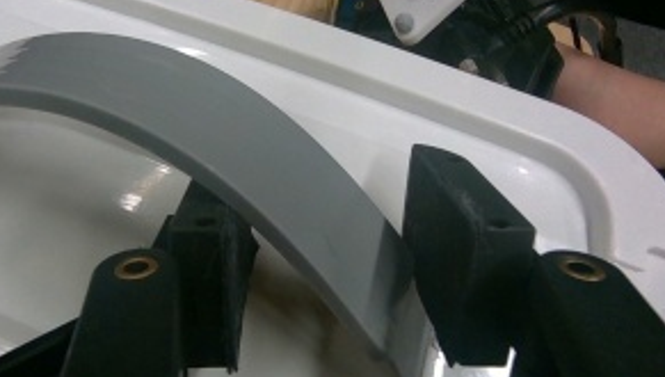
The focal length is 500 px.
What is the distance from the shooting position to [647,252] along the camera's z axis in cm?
13.7

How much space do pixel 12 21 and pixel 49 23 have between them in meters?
0.011

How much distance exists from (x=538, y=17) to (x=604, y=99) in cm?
9.4

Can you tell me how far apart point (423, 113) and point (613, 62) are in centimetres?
17.0

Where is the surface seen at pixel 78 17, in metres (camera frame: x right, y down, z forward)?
(-0.082, -0.055, 0.149)

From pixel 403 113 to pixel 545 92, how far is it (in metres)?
0.079

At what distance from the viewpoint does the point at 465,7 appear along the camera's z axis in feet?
0.606

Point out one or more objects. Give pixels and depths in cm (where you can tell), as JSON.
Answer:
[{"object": "lid", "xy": [540, 142], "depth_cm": 15.1}, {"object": "grey arched handle", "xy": [142, 97]}]

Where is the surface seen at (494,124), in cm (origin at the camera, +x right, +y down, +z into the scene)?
(4.8, -1.9, 15.2)

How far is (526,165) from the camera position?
0.155 meters

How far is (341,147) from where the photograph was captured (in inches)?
5.86

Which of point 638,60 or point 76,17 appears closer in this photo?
point 76,17

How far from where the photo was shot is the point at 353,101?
0.515 ft

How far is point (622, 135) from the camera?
0.255 metres

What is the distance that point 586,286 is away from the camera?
0.233ft

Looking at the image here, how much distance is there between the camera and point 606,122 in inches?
9.88

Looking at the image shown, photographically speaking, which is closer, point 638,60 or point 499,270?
point 499,270
